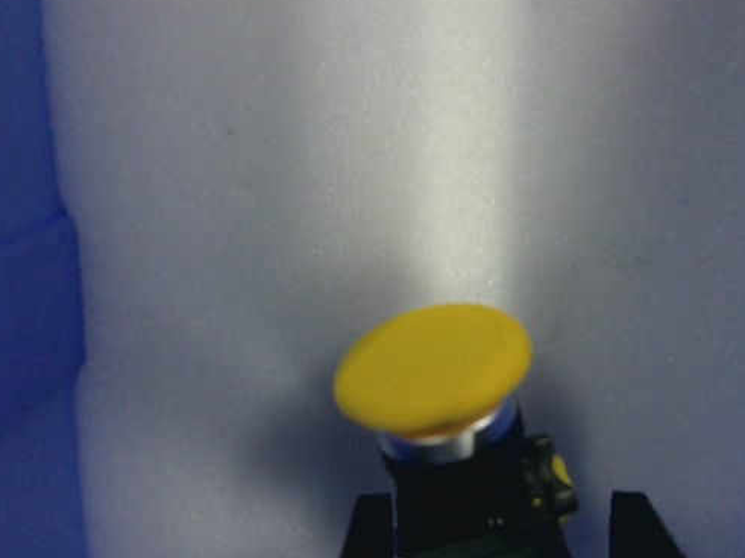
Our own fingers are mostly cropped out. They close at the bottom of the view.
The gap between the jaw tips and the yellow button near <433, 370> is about 5 cm.
